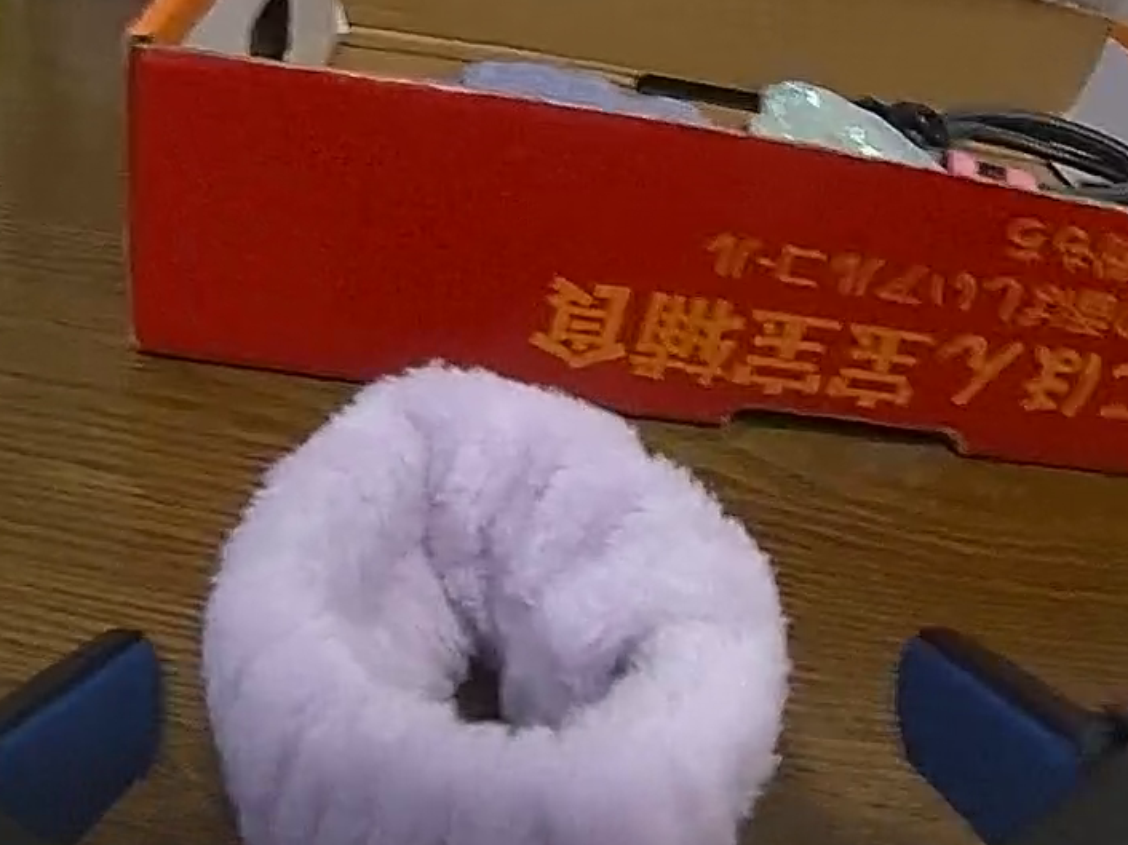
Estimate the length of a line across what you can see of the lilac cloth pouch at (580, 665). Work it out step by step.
Real size ≈ 6.6 cm
Edges: (203, 665), (786, 665)
Size in pixels = 786 − 203 = 583 px
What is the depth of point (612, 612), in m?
0.132
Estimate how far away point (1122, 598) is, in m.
0.234
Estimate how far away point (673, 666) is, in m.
0.126
